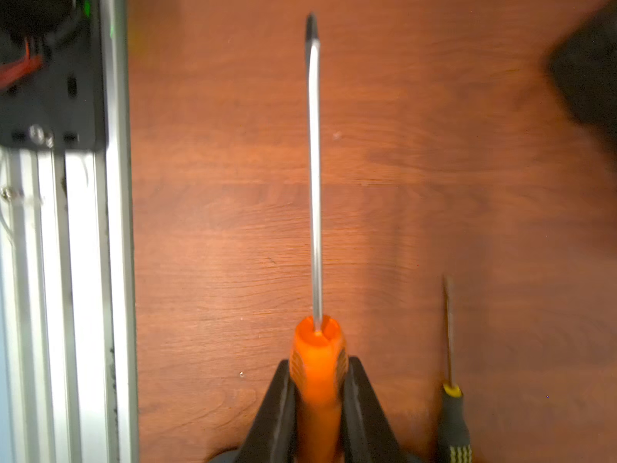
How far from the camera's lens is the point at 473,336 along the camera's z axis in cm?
23.8

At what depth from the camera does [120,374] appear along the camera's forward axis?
0.229 metres

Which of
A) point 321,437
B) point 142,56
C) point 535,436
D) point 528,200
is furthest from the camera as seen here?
point 535,436

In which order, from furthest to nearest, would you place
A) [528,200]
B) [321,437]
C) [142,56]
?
1. [528,200]
2. [142,56]
3. [321,437]

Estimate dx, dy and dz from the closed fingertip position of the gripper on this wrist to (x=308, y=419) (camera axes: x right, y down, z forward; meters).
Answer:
(-0.006, -0.005, -0.029)

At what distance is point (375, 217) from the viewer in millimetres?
223

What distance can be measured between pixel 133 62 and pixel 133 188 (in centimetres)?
8.8

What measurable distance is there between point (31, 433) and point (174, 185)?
0.224m

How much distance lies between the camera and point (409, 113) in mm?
215

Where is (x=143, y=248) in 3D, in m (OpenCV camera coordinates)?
(-0.133, 0.013, 0.220)

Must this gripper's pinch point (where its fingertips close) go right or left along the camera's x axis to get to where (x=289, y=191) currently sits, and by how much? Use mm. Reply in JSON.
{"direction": "left", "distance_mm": 22}

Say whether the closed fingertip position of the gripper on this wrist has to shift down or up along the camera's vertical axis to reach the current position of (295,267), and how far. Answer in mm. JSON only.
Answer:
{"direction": "up", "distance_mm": 21}

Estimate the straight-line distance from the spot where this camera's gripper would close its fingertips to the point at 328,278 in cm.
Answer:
13.2

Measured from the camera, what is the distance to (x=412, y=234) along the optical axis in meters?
0.226

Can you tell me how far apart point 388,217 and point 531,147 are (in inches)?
5.73

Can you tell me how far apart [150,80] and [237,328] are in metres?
0.197

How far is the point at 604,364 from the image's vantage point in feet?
0.821

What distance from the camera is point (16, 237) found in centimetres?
21.3

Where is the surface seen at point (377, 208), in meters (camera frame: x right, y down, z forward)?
(0.060, -0.019, 0.222)

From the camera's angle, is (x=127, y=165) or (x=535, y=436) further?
(x=535, y=436)

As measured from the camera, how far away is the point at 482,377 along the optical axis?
0.243 meters

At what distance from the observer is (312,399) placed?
0.210ft

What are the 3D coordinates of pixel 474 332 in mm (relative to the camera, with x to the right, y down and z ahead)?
(158, 89, 238)

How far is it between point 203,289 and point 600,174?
37.6 cm

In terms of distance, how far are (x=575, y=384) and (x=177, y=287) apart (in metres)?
0.398

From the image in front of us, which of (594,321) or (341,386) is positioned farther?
(594,321)
